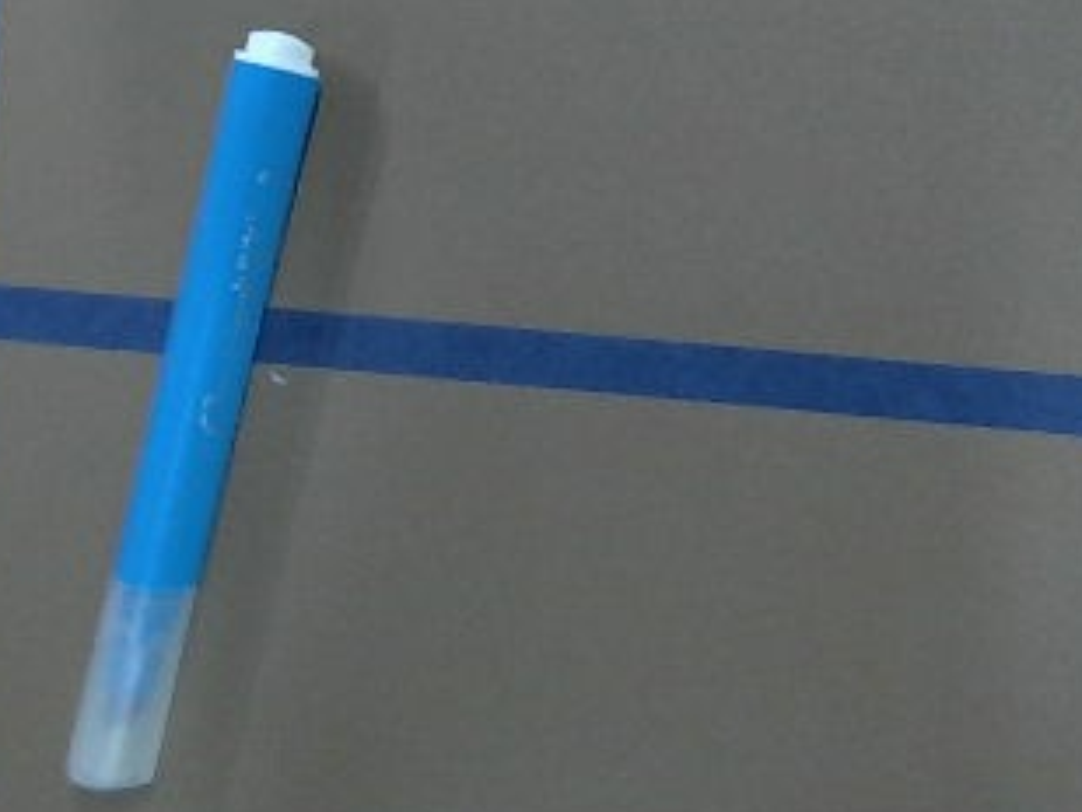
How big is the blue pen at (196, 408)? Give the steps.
Physical size ≈ 13.5 cm
Opposite edges: (105, 792), (286, 32)
Size in the image = √((286 − 105)² + (792 − 32)²) = 781 px
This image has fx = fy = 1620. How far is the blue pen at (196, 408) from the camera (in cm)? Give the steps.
Distance from the camera = focal length × physical size / size in the image = 1620 × 13.5 / 781 = 28.0 cm
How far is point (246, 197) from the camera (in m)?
0.279
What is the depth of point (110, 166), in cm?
29.5
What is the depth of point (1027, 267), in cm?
27.2
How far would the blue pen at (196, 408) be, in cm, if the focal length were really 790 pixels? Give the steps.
Distance from the camera = focal length × physical size / size in the image = 790 × 13.5 / 781 = 13.7 cm
